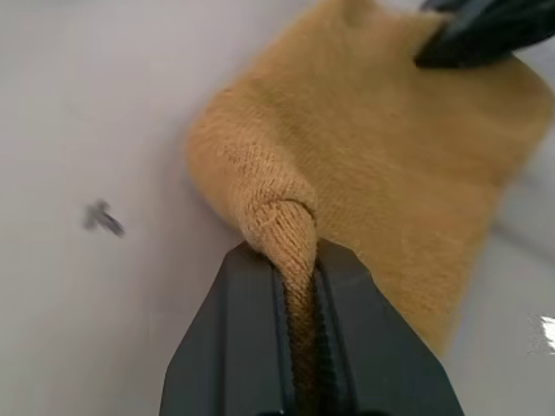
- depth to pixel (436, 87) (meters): 0.179
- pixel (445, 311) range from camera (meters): 0.121
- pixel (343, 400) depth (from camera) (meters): 0.061
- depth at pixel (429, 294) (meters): 0.121
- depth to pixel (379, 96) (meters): 0.162
